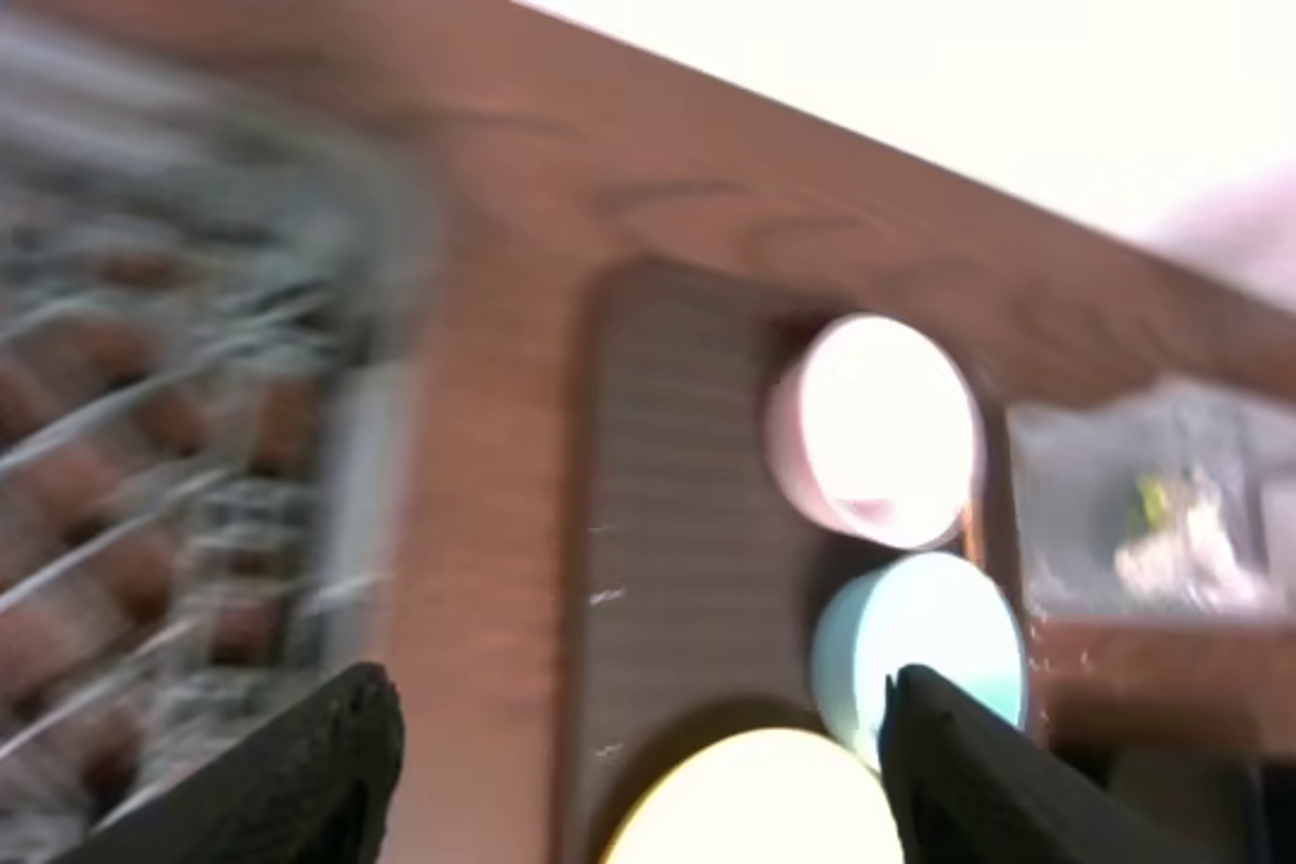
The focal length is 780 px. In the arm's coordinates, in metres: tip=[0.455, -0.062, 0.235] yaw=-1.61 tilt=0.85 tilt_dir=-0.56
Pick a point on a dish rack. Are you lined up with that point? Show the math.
Dish rack: at (150, 248)
Spot straight below the gripper: (323, 654)
Offset right in the picture ≈ -0.076 m
Offset up in the picture ≈ 0.144 m
Picture right, in the arm's axes = (cos(yaw), sin(yaw)) = (cos(-1.61), sin(-1.61)) = (-0.039, -0.999)
Picture up, in the arm's axes = (-sin(yaw), cos(yaw)) = (0.999, -0.039)
Move = offset right * picture right + offset up * picture up = -0.076 * (-0.039, -0.999) + 0.144 * (0.999, -0.039) = (0.147, 0.070) m
Target = tip + move = (0.455, -0.062) + (0.147, 0.070) = (0.602, 0.008) m
Distance to move = sqrt(0.147^2 + 0.070^2) = 0.163 m
Lined up (within 0.02 m)? 0.163 >= 0.02, so no
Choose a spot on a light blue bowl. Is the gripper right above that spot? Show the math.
Light blue bowl: at (922, 613)
Spot straight below the gripper: (323, 654)
Offset right in the picture ≈ 0.291 m
Offset up in the picture ≈ 0.019 m
Picture right, in the arm's axes = (cos(yaw), sin(yaw)) = (cos(-1.61), sin(-1.61)) = (-0.039, -0.999)
Picture up, in the arm's axes = (-sin(yaw), cos(yaw)) = (0.999, -0.039)
Move = offset right * picture right + offset up * picture up = 0.291 * (-0.039, -0.999) + 0.019 * (0.999, -0.039) = (0.008, -0.291) m
Target = tip + move = (0.455, -0.062) + (0.008, -0.291) = (0.463, -0.353) m
Distance to move = sqrt(0.008^2 + (-0.291)^2) = 0.291 m
Lined up (within 0.02 m)? 0.291 >= 0.02, so no
